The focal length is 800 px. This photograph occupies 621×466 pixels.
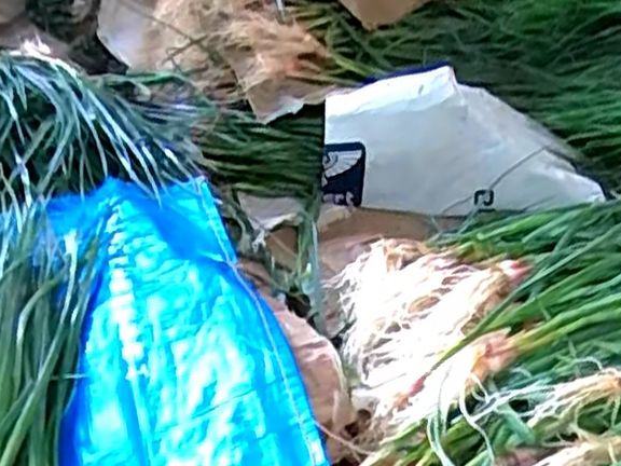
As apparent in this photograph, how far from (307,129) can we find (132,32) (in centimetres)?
40.4

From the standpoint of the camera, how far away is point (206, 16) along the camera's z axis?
1.459 m

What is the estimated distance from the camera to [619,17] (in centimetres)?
159.0

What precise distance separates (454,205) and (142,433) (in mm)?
796

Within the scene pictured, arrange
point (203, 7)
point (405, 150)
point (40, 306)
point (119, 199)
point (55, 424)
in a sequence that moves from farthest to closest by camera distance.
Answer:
1. point (203, 7)
2. point (405, 150)
3. point (119, 199)
4. point (40, 306)
5. point (55, 424)

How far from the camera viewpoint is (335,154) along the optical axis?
1.283 meters

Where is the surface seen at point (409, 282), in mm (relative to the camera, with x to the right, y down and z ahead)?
(104, 52, 845)

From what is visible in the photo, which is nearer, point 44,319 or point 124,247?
point 44,319

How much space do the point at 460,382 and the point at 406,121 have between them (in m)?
0.751

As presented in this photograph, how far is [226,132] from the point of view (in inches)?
50.60

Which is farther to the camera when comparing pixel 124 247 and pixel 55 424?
pixel 124 247

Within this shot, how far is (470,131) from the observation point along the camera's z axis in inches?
51.84

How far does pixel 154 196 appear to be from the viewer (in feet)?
3.327

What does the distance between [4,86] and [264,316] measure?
1.825 feet

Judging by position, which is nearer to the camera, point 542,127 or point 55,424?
point 55,424

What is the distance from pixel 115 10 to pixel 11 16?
19.2 centimetres

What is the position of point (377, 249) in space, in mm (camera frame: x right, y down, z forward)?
(77, 19, 908)

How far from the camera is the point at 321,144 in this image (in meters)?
1.283

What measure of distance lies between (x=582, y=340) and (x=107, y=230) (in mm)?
526

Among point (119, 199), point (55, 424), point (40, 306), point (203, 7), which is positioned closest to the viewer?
point (55, 424)

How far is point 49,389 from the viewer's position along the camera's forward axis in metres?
0.723

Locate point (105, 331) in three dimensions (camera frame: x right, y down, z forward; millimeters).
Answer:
(-194, 93, 754)

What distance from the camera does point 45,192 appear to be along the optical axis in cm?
96.0
